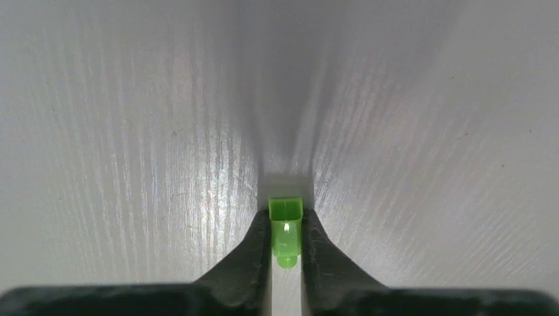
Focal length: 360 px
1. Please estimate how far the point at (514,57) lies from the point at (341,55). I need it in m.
0.050 metres
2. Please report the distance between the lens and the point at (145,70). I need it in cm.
10.3 centimetres
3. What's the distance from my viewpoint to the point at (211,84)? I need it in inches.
4.2 inches
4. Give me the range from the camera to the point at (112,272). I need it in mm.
172 millimetres
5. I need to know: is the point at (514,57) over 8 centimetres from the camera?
yes
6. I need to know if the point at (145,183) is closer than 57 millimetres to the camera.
no
